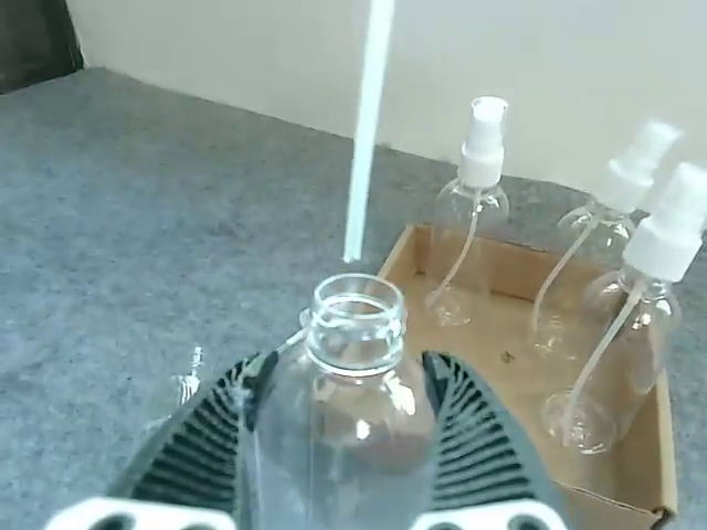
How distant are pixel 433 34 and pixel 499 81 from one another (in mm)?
72

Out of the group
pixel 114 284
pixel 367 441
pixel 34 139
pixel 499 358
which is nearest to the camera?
pixel 367 441

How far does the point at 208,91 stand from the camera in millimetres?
603

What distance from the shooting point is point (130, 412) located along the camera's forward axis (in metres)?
0.266

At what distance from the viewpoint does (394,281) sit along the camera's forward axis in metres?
0.313

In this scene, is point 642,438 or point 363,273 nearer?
point 642,438

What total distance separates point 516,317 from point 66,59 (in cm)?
69.0

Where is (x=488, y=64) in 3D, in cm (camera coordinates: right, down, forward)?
(10.5, -17.3, 43.1)

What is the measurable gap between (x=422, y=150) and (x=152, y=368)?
330mm

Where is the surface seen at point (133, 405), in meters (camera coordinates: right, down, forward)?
(-0.126, 0.076, 0.269)

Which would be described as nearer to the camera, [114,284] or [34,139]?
[114,284]

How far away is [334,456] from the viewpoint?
10.7 centimetres

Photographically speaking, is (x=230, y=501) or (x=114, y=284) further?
(x=114, y=284)

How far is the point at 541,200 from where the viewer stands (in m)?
0.438

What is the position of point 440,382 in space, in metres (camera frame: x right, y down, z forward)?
(0.016, 0.026, 0.111)

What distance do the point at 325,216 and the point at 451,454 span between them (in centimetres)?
33.7

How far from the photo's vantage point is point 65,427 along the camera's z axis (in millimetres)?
258

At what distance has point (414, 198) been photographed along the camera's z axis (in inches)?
17.42

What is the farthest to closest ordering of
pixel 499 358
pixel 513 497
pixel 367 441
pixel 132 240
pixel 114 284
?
pixel 132 240, pixel 114 284, pixel 499 358, pixel 367 441, pixel 513 497

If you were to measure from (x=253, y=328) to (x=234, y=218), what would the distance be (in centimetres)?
13.0

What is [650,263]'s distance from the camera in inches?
7.49

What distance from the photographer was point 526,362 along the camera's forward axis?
0.298 metres

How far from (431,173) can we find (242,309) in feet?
0.782
